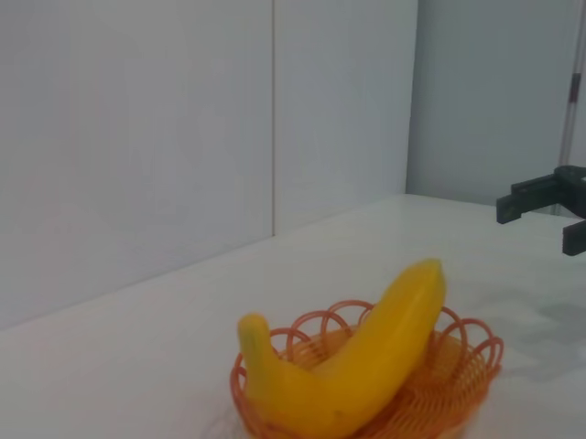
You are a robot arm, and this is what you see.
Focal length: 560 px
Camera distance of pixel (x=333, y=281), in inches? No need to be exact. Depth: 22 inches.
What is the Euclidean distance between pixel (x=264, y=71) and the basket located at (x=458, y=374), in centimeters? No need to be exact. I get 40 centimeters.
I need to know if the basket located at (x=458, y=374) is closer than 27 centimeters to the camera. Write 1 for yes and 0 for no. 0
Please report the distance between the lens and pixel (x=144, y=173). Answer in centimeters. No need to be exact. Maybe 52 centimeters.
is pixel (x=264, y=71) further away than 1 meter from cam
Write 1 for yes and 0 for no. 0
